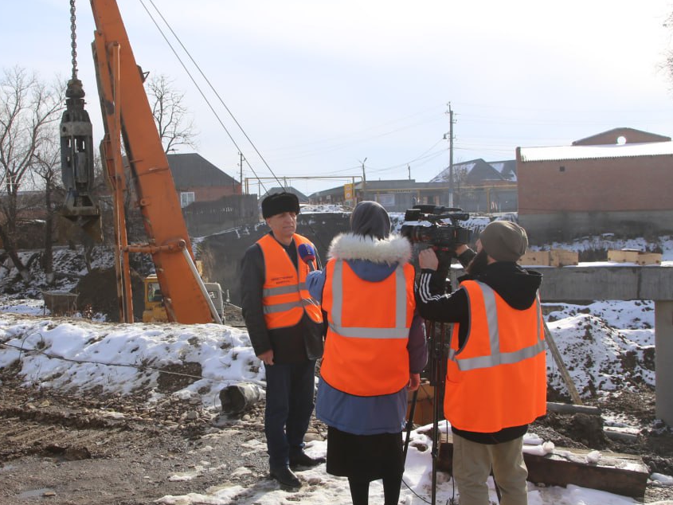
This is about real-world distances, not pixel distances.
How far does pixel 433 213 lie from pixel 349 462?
4.49 feet

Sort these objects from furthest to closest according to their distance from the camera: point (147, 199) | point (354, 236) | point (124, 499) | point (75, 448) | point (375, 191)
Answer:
point (375, 191)
point (147, 199)
point (75, 448)
point (124, 499)
point (354, 236)

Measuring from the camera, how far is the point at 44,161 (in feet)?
105

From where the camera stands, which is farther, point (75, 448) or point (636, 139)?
point (636, 139)

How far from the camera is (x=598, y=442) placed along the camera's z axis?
5.90 meters

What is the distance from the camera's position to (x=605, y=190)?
107ft

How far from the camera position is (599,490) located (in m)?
4.16

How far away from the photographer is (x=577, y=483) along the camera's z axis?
4174 mm

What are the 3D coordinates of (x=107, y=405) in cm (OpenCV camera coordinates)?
(-225, 151, 623)

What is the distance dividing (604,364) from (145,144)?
7827 millimetres

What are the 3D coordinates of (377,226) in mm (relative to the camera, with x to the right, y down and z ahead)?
(196, -129, 3252)

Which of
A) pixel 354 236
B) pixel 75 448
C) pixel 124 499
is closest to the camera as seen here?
pixel 354 236

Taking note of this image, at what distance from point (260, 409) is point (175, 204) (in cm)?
514

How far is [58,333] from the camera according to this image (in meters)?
7.88

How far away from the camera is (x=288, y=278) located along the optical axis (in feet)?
13.7

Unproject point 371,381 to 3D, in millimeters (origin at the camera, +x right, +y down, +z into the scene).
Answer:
(164, 622, 3198)

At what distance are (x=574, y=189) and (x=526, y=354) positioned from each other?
31718mm

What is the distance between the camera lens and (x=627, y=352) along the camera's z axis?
10.6 meters

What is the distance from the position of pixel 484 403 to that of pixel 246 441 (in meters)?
2.67

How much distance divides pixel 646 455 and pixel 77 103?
7004 millimetres

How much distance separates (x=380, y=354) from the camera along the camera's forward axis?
126 inches

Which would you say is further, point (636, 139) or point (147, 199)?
point (636, 139)

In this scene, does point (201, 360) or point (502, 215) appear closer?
point (201, 360)
